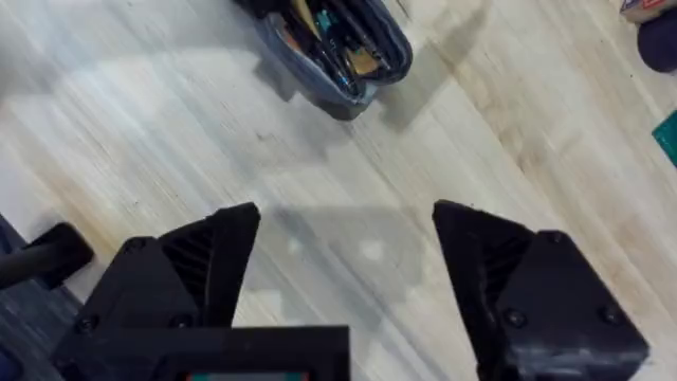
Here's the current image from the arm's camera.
Quick check: how far is the spot at (379, 248) from the spot at (495, 170)? Measure in metres. Return JSON.
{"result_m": 0.161}
what depth is the spot at (70, 29) at
Measure in metres. Return JSON.
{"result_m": 0.376}
Kindly provide the distance between the spot at (72, 284) and the spot at (391, 49). Measure in metres. Return JSON.
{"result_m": 0.384}
Nearer to camera: the spot at (391, 49), or the spot at (363, 205)? Return JSON.
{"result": "spot at (391, 49)"}
Less than 0.3 metres from the camera: is that where the spot at (1, 237) is? Return JSON.
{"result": false}
